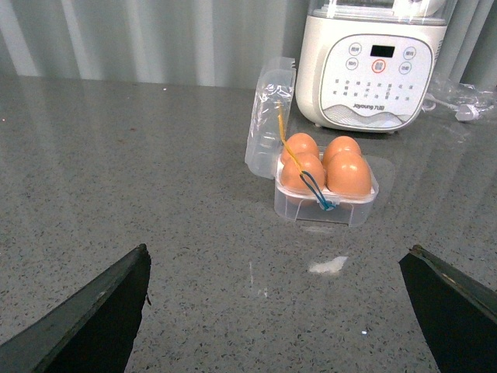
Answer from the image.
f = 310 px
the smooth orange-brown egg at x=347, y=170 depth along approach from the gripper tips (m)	0.178
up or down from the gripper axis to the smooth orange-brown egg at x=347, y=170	down
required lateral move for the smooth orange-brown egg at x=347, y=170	right
